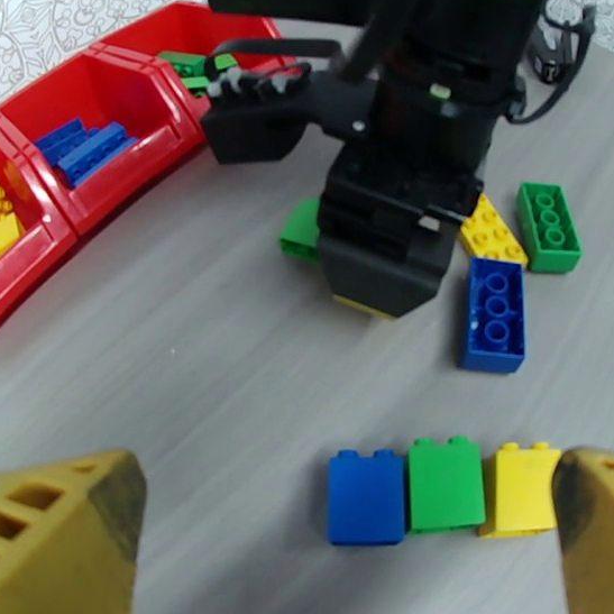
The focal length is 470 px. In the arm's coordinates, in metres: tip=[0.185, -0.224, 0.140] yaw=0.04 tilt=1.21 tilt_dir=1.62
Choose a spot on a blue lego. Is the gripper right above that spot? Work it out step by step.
Blue lego: at (367, 487)
Going straight down, the gripper lands at: (348, 542)
Offset right in the image ≈ 0.008 m
Offset up in the image ≈ 0.026 m
Image right, in the arm's axes = (cos(yaw), sin(yaw)) = (cos(0.04), sin(0.04)) = (0.999, 0.040)
Image up, in the arm's axes = (-sin(yaw), cos(yaw)) = (-0.040, 0.999)
Move = offset right × image right + offset up × image up = 0.008 × (0.999, 0.040) + 0.026 × (-0.040, 0.999) = (0.007, 0.026) m
Goal = tip + move = (0.185, -0.224) + (0.007, 0.026) = (0.192, -0.198) m
Distance to move = √(0.007² + 0.026²) = 0.027 m
Lined up (within 0.02 m)? 0.027 ≥ 0.02, so no
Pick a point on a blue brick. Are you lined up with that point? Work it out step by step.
Blue brick: at (102, 146)
Going straight down, the gripper lands at: (348, 542)
Offset right in the image ≈ -0.195 m
Offset up in the image ≈ 0.272 m
Image right, in the arm's axes = (cos(yaw), sin(yaw)) = (cos(0.04), sin(0.04)) = (0.999, 0.040)
Image up, in the arm's axes = (-sin(yaw), cos(yaw)) = (-0.040, 0.999)
Move = offset right × image right + offset up × image up = -0.195 × (0.999, 0.040) + 0.272 × (-0.040, 0.999) = (-0.206, 0.264) m
Goal = tip + move = (0.185, -0.224) + (-0.206, 0.264) = (-0.021, 0.040) m
Distance to move = √((-0.206)² + 0.264²) = 0.335 m
Lined up (within 0.02 m)? 0.335 ≥ 0.02, so no
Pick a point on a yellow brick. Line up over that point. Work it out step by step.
Yellow brick: at (486, 236)
Going straight down, the gripper lands at: (348, 542)
Offset right in the image ≈ 0.091 m
Offset up in the image ≈ 0.180 m
Image right, in the arm's axes = (cos(yaw), sin(yaw)) = (cos(0.04), sin(0.04)) = (0.999, 0.040)
Image up, in the arm's axes = (-sin(yaw), cos(yaw)) = (-0.040, 0.999)
Move = offset right × image right + offset up × image up = 0.091 × (0.999, 0.040) + 0.180 × (-0.040, 0.999) = (0.084, 0.183) m
Goal = tip + move = (0.185, -0.224) + (0.084, 0.183) = (0.269, -0.041) m
Distance to move = √(0.084² + 0.183²) = 0.201 m
Lined up to begin with (within 0.02 m)? 0.201 ≥ 0.02, so no
